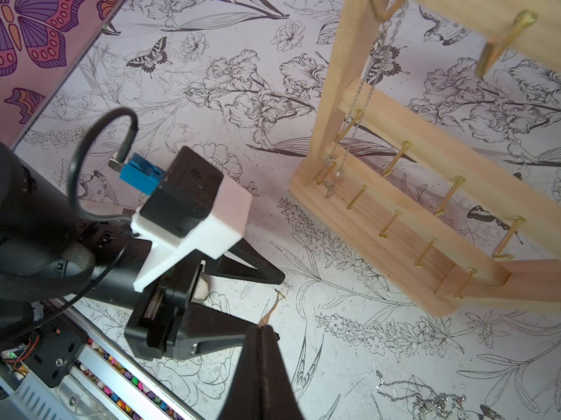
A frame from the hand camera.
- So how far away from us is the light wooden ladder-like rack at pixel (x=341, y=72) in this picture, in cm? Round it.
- 16 centimeters
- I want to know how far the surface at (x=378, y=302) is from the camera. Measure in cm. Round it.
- 32 centimeters
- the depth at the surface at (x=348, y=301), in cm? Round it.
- 32 centimeters
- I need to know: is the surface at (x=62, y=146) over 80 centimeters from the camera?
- nope
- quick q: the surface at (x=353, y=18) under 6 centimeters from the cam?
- nope
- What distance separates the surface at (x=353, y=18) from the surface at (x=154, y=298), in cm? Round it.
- 19 centimeters
